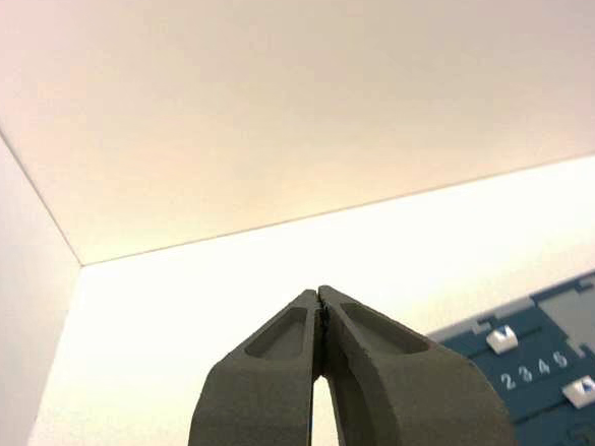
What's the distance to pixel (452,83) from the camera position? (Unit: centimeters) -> I'd say 55.1 cm.
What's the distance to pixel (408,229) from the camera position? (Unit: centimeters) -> I'd say 59.3 cm.
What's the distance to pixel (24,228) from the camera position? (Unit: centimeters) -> I'd say 51.2 cm.
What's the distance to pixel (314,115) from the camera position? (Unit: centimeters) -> I'd say 54.8 cm.
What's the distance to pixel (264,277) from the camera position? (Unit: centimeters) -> I'd say 56.5 cm.
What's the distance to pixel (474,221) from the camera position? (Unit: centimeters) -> I'd say 58.1 cm.
